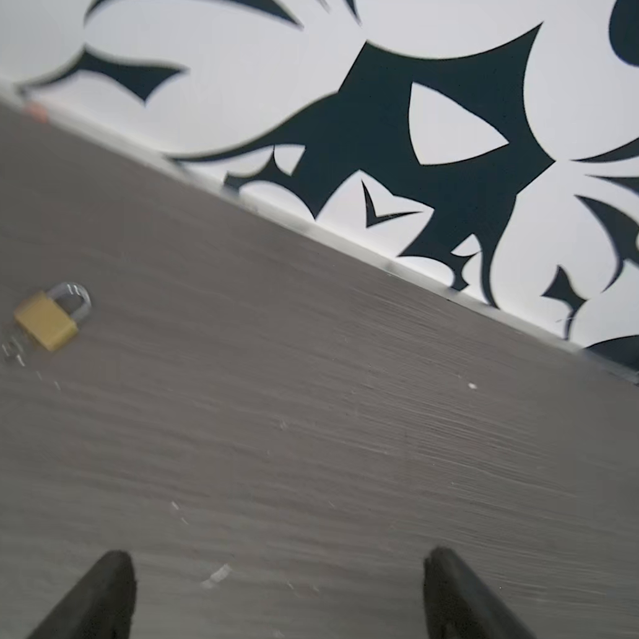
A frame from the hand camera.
The width of the brass padlock seen at (46, 323) is 4.5 cm.
Measured from the camera, the brass padlock seen at (46, 323) is 32.1 cm away.
